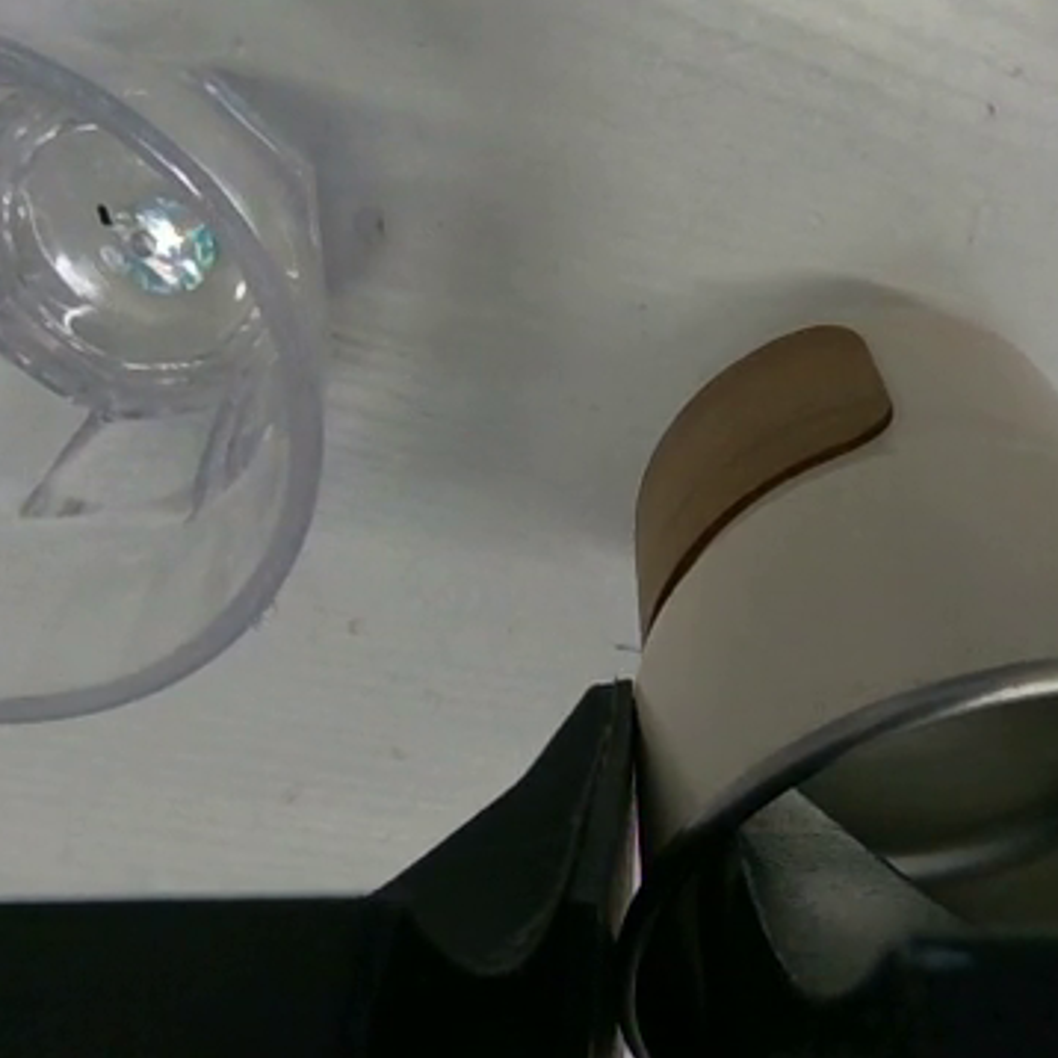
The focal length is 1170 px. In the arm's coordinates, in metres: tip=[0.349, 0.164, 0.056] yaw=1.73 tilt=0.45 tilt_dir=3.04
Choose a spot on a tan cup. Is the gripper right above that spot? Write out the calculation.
Tan cup: pixel (973, 616)
Going straight down, the gripper lands at: (628, 533)
Gap right in the image ≈ 0.023 m
Gap up in the image ≈ 0.031 m, after correcting for the viewing angle (in raw pixels, the point is below the landing spot)
Image right, in the arm's axes = (cos(yaw), sin(yaw)) = (cos(1.73), sin(1.73)) = (-0.159, 0.987)
Image up, in the arm's axes = (-sin(yaw), cos(yaw)) = (-0.987, -0.159)
Move = gap right · image right + gap up · image up = 0.023 · (-0.159, 0.987) + 0.031 · (-0.987, -0.159) = (-0.034, 0.018) m
Target = tip + move = (0.349, 0.164) + (-0.034, 0.018) = (0.315, 0.182) m
Distance to move = √((-0.034)² + 0.018²) = 0.038 m
Lined up (within 0.02 m)? 0.038 ≥ 0.02, so no
